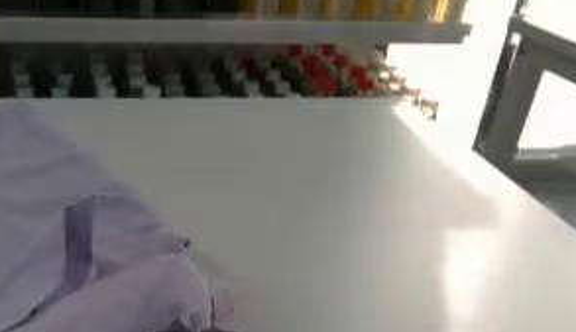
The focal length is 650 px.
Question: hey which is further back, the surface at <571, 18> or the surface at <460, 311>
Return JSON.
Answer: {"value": "surface at <571, 18>"}

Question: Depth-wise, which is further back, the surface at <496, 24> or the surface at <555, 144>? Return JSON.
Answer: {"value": "surface at <555, 144>"}

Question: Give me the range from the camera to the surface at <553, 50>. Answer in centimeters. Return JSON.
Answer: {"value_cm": 108.6}

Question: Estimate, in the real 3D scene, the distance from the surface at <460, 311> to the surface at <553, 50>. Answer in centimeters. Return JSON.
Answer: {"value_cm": 80.8}

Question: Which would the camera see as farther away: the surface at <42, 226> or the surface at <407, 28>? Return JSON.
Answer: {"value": "surface at <407, 28>"}

